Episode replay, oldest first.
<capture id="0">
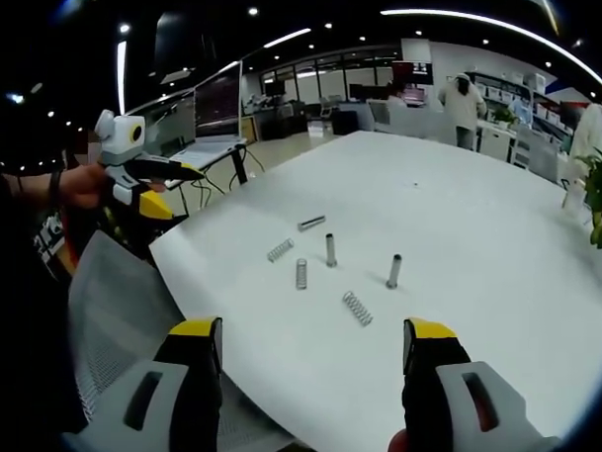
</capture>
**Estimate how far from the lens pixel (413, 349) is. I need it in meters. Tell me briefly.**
Roughly 0.062 m from the viewpoint.

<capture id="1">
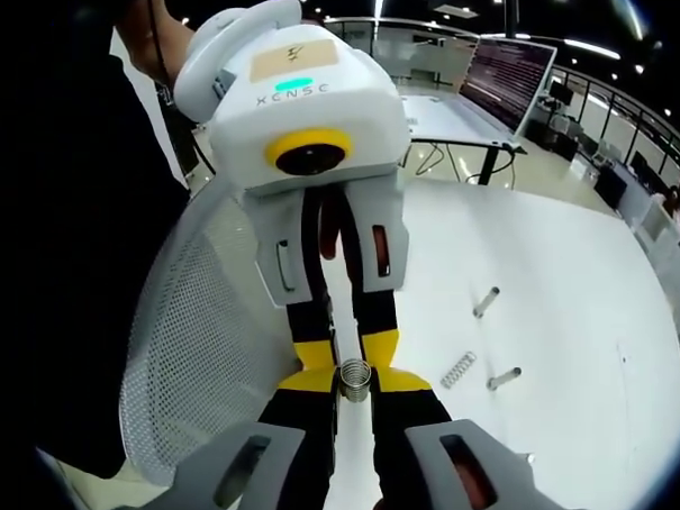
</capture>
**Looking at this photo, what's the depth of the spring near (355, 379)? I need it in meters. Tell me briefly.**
Roughly 0.113 m from the viewpoint.

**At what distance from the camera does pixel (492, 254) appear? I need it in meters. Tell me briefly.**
Around 0.350 m.

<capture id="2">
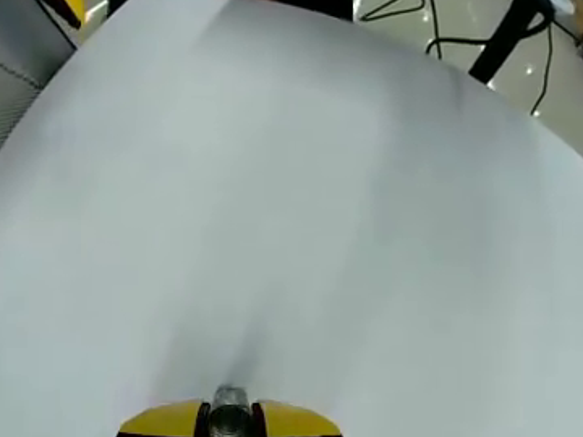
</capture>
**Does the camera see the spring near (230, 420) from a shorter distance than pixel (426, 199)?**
Yes.

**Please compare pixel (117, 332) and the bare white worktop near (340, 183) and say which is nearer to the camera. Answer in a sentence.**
The nearer one is pixel (117, 332).

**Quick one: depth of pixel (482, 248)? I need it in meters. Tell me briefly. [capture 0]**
0.281 m.

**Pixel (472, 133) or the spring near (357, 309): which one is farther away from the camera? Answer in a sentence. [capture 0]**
Pixel (472, 133) is further away.

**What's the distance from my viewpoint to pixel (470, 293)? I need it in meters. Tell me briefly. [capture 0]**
Estimated at 0.224 m.

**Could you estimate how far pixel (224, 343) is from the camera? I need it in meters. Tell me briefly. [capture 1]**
Looks like 0.227 m.

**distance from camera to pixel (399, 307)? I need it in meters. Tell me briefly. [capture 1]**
About 0.300 m from the camera.

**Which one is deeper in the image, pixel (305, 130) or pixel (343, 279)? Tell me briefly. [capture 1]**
Looks like pixel (343, 279).

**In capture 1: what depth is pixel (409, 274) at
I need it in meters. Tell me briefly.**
Somewhere near 0.334 m.

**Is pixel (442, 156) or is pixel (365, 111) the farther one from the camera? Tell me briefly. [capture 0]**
Looks like pixel (365, 111).

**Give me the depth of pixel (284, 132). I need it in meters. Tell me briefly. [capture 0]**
Depth: 4.716 m.

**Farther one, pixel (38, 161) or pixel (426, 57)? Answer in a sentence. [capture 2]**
Pixel (426, 57) is farther.

